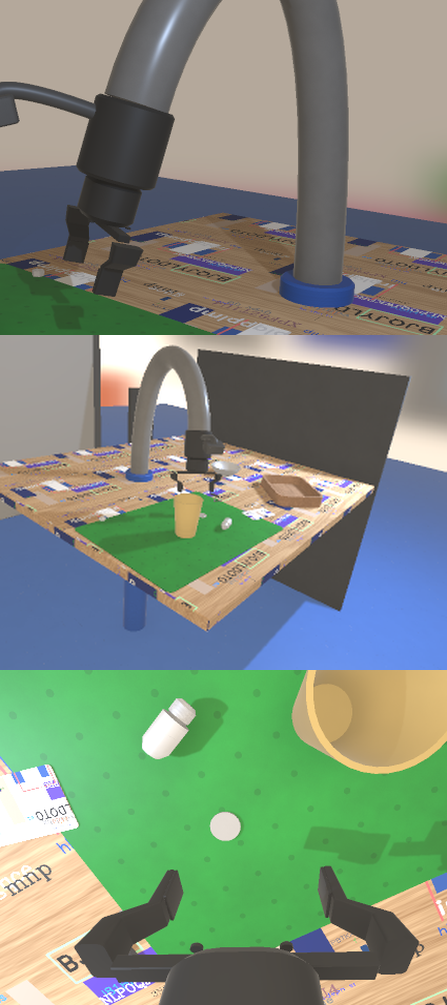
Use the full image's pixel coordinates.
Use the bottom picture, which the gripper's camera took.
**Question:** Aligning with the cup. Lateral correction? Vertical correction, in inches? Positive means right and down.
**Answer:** [+3, -4]

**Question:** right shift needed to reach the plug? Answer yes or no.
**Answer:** no

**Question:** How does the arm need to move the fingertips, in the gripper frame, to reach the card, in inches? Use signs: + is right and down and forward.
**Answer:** [-8, -1, +2]

